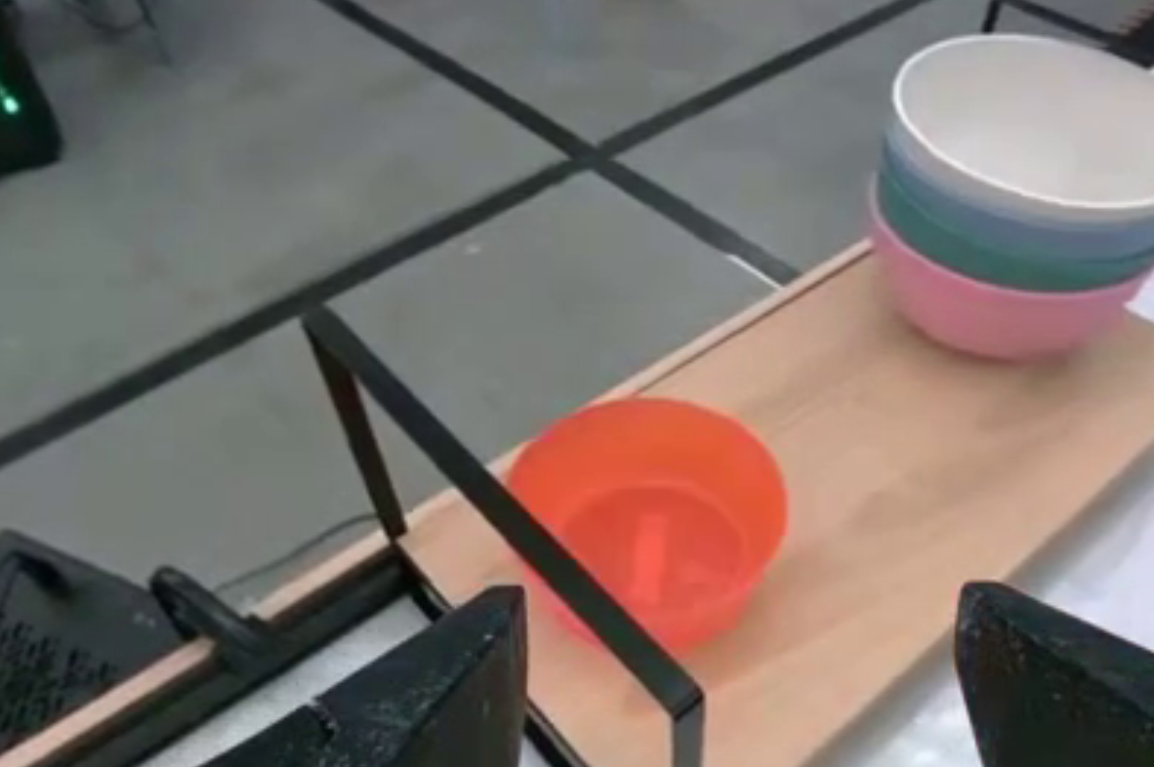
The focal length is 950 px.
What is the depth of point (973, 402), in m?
0.495
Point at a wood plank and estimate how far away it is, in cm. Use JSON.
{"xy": [950, 452], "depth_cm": 47.2}
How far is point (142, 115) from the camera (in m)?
2.338
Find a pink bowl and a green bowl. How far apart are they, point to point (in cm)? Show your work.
Pink bowl: at (988, 320), depth ≈ 46.7 cm
Green bowl: at (1041, 276), depth ≈ 43.6 cm
Gap in the image plane ≈ 2.1 cm
Depth gap = 46.7 − 43.6 = 3.1 cm
Distance = √(gap in the image plane² + depth gap²) = √(2.1² + 3.1²) = 3.7 cm
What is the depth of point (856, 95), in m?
2.418
